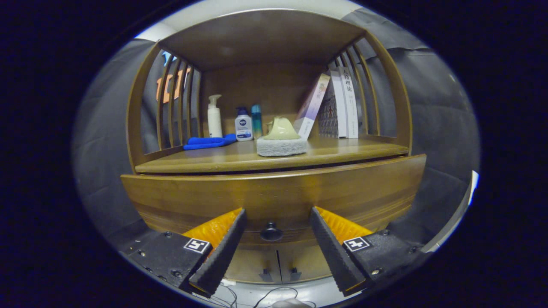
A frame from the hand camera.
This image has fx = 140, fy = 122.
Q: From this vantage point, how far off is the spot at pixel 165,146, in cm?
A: 26.2cm.
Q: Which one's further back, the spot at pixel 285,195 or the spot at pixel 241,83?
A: The spot at pixel 241,83.
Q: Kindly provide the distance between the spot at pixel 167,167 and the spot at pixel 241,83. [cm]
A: 44.8cm.
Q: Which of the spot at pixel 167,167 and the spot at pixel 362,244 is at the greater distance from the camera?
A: The spot at pixel 167,167.
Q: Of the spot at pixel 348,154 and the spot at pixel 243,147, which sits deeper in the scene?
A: The spot at pixel 243,147.
